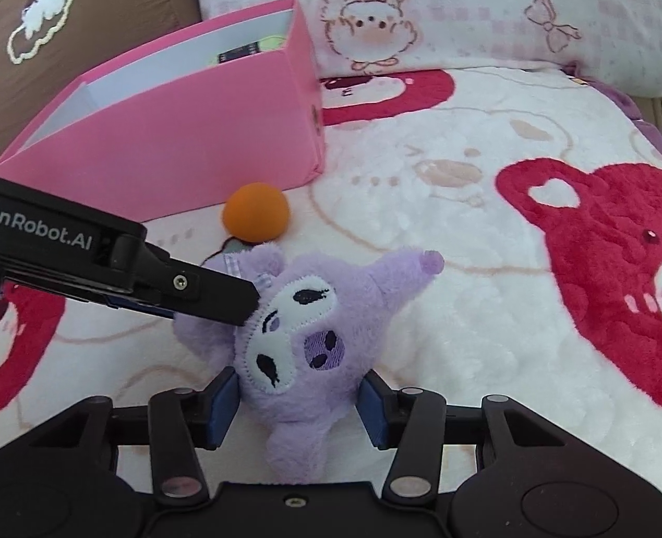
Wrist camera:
Q: Tell me: the purple plush toy located at column 299, row 338 or the orange makeup sponge located at column 257, row 212, which is nearer the camera?
A: purple plush toy
Q: what depth is the pink file box located at column 173, row 156 at
(Unit: m) Number only.
A: 0.258
Q: Can you tell how far the white blanket located at column 480, row 250 is from the camera? (Unit: m) Number only.
A: 0.211
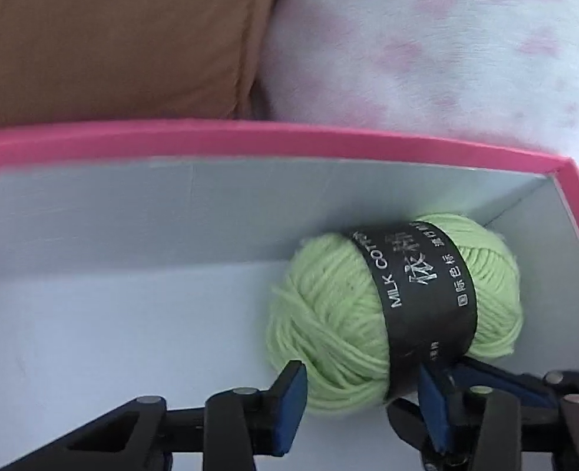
Q: Tell me: the surface at column 330, row 72 or the pink box located at column 237, row 138, which is nearer the camera?
A: pink box located at column 237, row 138
Q: what depth is the surface at column 34, row 171 at
(Unit: m) Number only.
A: 0.113
Q: Can you tell how far the surface at column 555, row 74 is from the camera? (Unit: m) Number only.
A: 0.138
